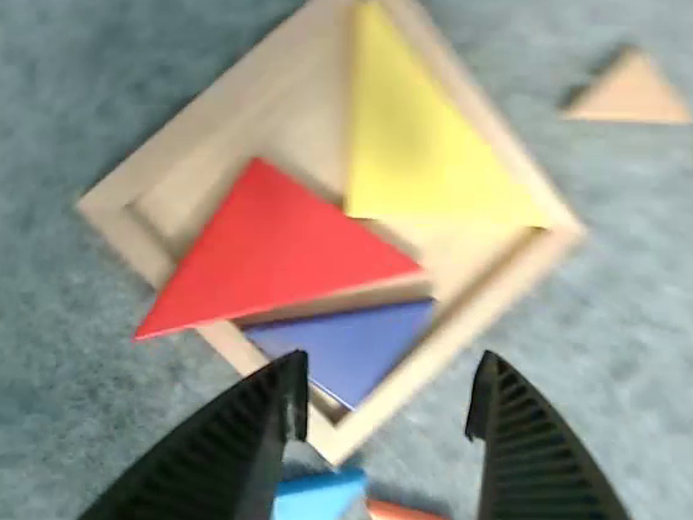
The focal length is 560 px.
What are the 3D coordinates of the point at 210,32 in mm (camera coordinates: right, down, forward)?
(-43, -72, 179)

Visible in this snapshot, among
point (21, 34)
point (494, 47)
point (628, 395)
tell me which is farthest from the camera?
point (628, 395)

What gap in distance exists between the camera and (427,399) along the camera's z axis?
205 mm

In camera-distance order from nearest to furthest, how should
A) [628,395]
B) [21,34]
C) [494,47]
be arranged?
[21,34] → [494,47] → [628,395]

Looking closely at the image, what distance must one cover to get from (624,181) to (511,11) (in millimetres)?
74

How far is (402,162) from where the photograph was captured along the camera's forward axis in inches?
7.20

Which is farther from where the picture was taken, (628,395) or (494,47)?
(628,395)

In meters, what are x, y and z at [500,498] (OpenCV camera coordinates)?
(0.023, 0.036, 0.083)

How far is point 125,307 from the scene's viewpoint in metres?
0.184

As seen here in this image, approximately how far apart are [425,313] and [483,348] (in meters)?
0.031

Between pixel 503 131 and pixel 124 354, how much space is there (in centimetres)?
14.7

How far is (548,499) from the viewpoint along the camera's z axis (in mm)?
82

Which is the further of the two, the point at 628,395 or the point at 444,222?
the point at 628,395

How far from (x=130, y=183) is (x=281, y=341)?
69 mm

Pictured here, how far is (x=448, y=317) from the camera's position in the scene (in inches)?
7.83

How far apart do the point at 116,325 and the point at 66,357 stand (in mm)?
19

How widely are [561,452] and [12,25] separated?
187 mm

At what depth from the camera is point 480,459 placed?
0.691 ft

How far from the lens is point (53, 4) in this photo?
170mm

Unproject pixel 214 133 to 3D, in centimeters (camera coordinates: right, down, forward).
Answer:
(-4.2, -4.0, 17.8)

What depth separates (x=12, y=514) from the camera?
0.185m

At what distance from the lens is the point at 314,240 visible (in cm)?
17.9

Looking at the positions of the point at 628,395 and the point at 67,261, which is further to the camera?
the point at 628,395
